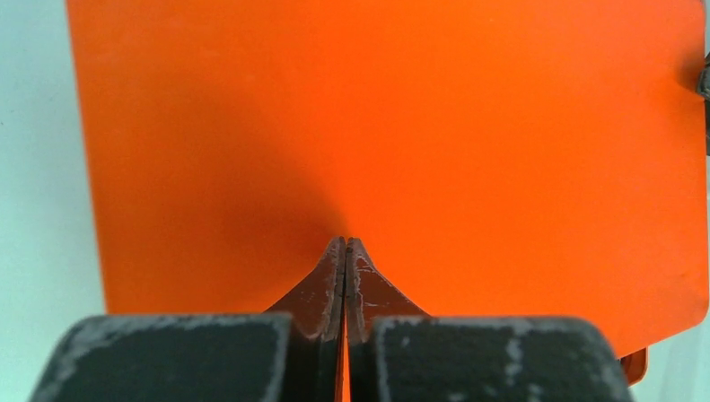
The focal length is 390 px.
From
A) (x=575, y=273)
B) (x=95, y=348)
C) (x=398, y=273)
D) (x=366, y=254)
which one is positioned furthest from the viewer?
(x=575, y=273)

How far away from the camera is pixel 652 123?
0.228m

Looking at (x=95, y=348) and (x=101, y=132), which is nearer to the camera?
(x=95, y=348)

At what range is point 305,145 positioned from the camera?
0.152 m

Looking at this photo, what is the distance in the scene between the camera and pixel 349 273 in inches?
4.21

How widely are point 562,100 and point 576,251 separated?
8.1cm

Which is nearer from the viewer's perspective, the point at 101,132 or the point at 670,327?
the point at 101,132

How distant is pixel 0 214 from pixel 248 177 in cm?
10.9

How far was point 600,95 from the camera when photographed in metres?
0.211

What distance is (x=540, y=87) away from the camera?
0.195 metres

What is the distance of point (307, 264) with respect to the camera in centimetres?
15.4

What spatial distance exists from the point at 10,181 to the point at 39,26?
0.067m

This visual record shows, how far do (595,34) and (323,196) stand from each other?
0.570 feet

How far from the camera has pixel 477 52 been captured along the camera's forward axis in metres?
0.180

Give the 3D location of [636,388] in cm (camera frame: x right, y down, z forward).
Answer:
(29.7, 19.8, 40.7)

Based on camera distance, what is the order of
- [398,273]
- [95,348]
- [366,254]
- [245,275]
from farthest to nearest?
[398,273]
[245,275]
[366,254]
[95,348]

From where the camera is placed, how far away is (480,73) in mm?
181

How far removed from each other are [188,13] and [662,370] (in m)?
0.561

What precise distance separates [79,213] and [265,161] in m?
0.094

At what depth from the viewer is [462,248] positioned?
18.0cm

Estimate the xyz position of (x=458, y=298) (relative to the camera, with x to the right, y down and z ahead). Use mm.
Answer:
(48, 45, 180)

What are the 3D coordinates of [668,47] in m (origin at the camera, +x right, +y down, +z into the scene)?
(0.185, -0.091, 0.228)

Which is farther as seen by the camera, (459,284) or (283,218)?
(459,284)
